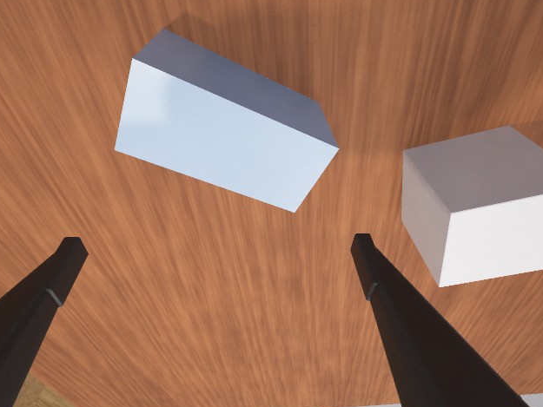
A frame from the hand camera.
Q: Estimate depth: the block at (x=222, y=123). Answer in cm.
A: Depth: 12.0 centimeters.
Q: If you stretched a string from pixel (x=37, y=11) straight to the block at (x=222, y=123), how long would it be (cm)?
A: Looks like 10.0 centimeters.
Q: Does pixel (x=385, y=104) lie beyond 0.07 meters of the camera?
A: yes
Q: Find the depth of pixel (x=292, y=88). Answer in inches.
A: It's 6.4 inches away.
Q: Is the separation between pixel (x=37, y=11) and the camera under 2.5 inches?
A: no
